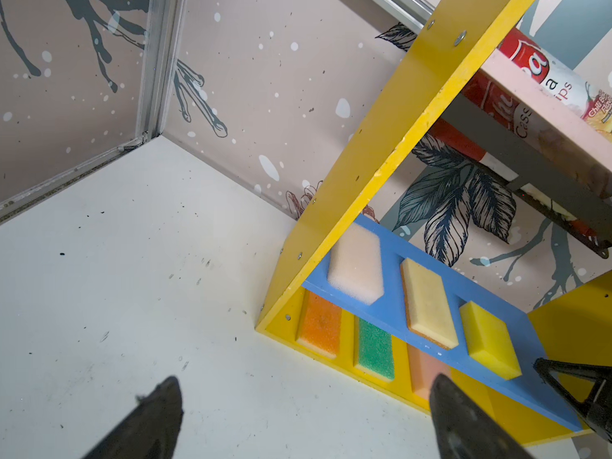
Query: How long do you think the pale yellow sponge @ (428,313) is?
a) 14 millimeters b) 58 millimeters c) 28 millimeters d) 119 millimeters
Result: d
Query: Tell which is farther away: the green sponge @ (373,341) or the pale yellow sponge @ (428,313).
a) the green sponge b) the pale yellow sponge
Result: a
Query: If I'm looking through this camera, how far away is the orange sponge @ (321,315)?
a) 138 millimeters b) 253 millimeters c) 466 millimeters
Result: c
